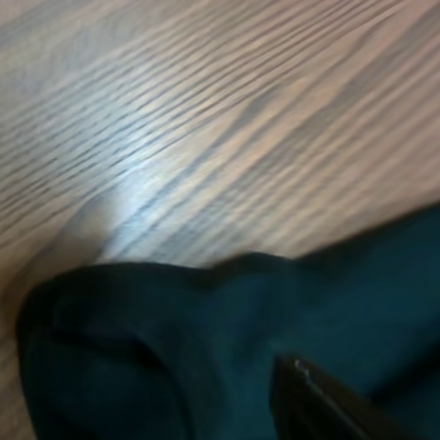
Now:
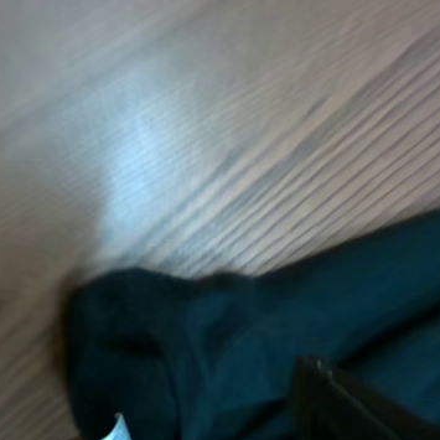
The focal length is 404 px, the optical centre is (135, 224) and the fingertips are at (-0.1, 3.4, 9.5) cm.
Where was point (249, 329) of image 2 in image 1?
[285, 329]
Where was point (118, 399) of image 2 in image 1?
[105, 425]
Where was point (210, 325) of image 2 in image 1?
[233, 325]
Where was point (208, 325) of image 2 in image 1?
[232, 325]
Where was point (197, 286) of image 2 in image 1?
[214, 275]
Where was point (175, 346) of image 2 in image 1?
[182, 357]
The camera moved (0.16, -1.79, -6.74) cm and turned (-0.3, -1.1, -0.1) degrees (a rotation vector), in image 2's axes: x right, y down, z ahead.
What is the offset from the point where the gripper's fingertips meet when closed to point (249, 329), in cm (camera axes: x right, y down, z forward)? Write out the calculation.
Match in image 1: (285, 329)
Lens distortion: small
Corrected for the turn = (285, 329) rotated by (0.3, 1.1, 0.1) degrees = (293, 328)
Disparity in x = 293 − 249 = 44 px
Pixels from centre = 293 − 135 = 158 px
Depth = (focal length × move right − pixels from centre × move ahead) ÷ disparity = (404 × 0.16 − 158 × (-6.74)) ÷ 44 = (64.64 − (-1064.92)) ÷ 44 = 1129.56 ÷ 44 = 25.7 cm
Right of the camera = (x − centre x) × depth ÷ focal length = (249 − 135) × 25.7 ÷ 404 = 7.3 cm
Down from the camera = (y − centre y) × depth ÷ focal length = (329 − 224) × 25.7 ÷ 404 = 6.7 cm
Offset = (right, down, depth) − fingertips = (7.3, 6.7, 25.7) − (-0.1, 3.4, 9.5) = (7.4, 3.3, 16.2) cm
Would the fingertips close on that exact spot? no
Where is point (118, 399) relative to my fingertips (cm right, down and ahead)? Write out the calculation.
Match in image 1: (105, 425)
Lens distortion: small
Corrected for the turn = (105, 425) rotated by (0.3, 1.1, 0.1) degrees = (113, 422)
Disparity in y = 422 − 399 = 23 px
Pixels from centre = 422 − 224 = 198 px
Depth = (focal length × move down − pixels from centre × move ahead) ÷ disparity = (404 × (-1.79) − 198 × (-6.74)) ÷ 23 = (-723.16 − (-1334.52)) ÷ 23 = 611.36 ÷ 23 = 26.6 cm
Right of the camera = (x − centre x) × depth ÷ focal length = (118 − 135) × 26.6 ÷ 404 = -1.1 cm
Down from the camera = (y − centre y) × depth ÷ focal length = (399 − 224) × 26.6 ÷ 404 = 11.5 cm
Offset = (right, down, depth) − fingertips = (-1.1, 11.5, 26.6) − (-0.1, 3.4, 9.5) = (-1.0, 8.1, 17.1) cm
Would the fingertips close on that exact spot? no
